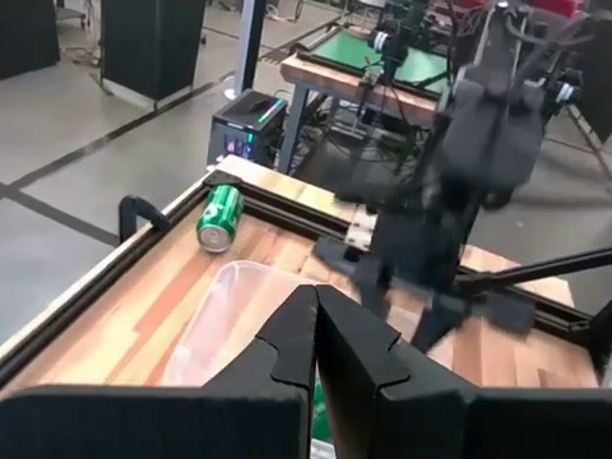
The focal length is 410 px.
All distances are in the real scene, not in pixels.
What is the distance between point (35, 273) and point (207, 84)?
2.495 m

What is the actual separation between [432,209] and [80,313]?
46.4 centimetres

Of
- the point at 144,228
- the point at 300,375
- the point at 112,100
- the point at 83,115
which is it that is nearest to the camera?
the point at 300,375

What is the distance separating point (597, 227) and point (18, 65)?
14.526 ft

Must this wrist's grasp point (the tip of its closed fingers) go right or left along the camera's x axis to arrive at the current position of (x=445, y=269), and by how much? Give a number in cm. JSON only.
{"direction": "right", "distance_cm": 10.6}

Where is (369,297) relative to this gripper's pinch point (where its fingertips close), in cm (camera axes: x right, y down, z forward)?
(4.8, 3.7, 23.8)

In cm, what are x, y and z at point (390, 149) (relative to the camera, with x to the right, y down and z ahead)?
(56.6, -53.8, 282.9)

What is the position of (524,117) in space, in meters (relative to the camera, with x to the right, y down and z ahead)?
(0.148, -0.076, 0.288)

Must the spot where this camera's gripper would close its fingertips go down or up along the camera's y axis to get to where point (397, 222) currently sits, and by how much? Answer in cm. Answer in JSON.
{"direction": "up", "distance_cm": 2.6}

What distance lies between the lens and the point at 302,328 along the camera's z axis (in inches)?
3.06

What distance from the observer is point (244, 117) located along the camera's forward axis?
189.6 centimetres

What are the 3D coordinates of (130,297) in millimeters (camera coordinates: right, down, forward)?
(-250, 97, 573)

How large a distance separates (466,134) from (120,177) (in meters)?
2.275

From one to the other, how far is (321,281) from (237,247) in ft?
0.510

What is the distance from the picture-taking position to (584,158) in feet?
14.200

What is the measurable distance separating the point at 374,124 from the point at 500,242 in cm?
111.9

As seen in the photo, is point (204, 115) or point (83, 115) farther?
point (204, 115)

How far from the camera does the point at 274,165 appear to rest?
2.106 m

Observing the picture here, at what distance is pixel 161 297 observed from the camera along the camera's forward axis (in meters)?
0.586

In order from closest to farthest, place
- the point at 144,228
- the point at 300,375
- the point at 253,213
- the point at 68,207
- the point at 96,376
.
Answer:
1. the point at 300,375
2. the point at 96,376
3. the point at 144,228
4. the point at 253,213
5. the point at 68,207

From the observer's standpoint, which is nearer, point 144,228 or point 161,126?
point 144,228

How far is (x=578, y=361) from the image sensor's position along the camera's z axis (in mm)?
693

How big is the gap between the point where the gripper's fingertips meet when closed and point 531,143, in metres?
0.241

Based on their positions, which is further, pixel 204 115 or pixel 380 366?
pixel 204 115

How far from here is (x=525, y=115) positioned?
0.948 feet

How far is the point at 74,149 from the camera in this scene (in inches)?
92.65

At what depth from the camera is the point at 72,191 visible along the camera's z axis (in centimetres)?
205.6
